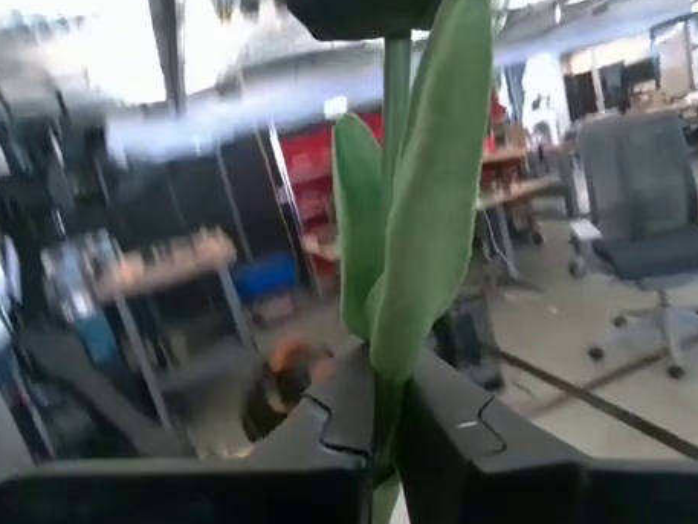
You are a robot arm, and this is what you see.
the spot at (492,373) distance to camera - 2.42 meters
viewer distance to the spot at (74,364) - 0.74 meters
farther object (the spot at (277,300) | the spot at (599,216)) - the spot at (277,300)
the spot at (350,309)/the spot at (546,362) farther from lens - the spot at (546,362)
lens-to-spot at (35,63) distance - 3.37 meters
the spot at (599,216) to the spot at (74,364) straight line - 2.44 meters
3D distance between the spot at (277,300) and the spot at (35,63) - 2.45 meters
